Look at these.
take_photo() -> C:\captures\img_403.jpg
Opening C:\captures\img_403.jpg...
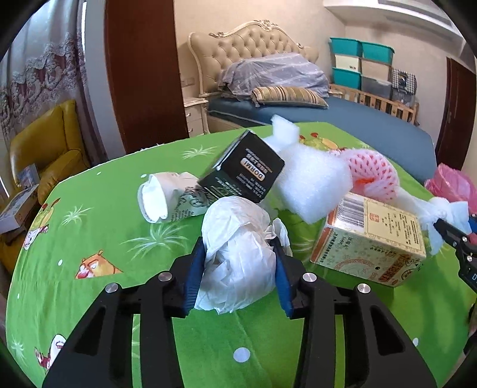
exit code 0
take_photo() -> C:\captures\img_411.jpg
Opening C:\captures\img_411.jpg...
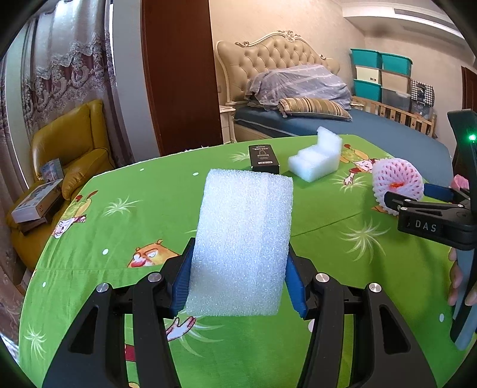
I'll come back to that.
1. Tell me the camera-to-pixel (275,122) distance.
Roughly 1.295 metres from the viewpoint.
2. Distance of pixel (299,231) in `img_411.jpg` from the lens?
0.197 metres from the camera.
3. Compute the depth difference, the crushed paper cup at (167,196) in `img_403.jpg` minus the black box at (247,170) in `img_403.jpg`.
The gap is 0.038 metres.
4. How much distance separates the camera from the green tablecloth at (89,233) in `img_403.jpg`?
Estimated at 0.185 metres.
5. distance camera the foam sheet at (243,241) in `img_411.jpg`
Approximately 0.096 metres.
